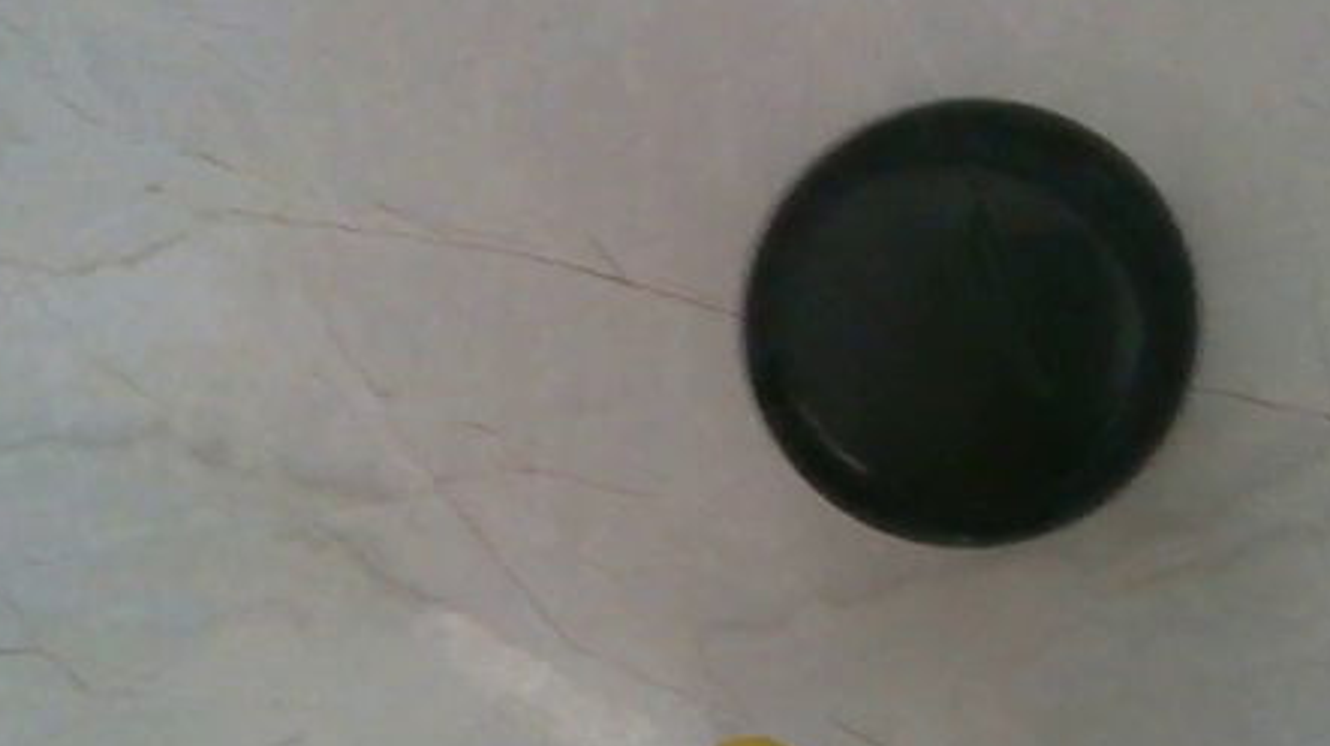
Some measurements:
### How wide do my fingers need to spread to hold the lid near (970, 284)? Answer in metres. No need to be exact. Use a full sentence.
The lid near (970, 284) measures 0.05 metres across.

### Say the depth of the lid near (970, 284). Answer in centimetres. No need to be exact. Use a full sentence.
The camera is separated from the lid near (970, 284) by 12 centimetres.

